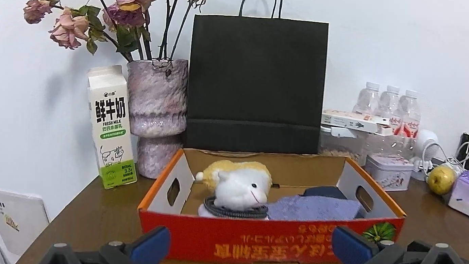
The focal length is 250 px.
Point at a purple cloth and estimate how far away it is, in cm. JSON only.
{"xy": [316, 209], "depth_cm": 37.3}
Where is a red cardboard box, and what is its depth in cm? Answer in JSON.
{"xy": [270, 240], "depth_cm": 27.4}
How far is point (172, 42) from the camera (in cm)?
50.1
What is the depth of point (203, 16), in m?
0.40
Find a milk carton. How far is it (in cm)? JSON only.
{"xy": [112, 127], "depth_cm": 41.4}
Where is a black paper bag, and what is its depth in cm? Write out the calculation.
Location: (256, 85)
Edges: (188, 81), (324, 90)
Size in pixels = √((324 − 188)² + (90 − 81)²) = 136 px
Actual size ≈ 24.8 cm
Distance = focal length × actual size ÷ size in pixels = 250 × 24.8 ÷ 136 = 45.6 cm
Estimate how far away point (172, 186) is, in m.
0.38
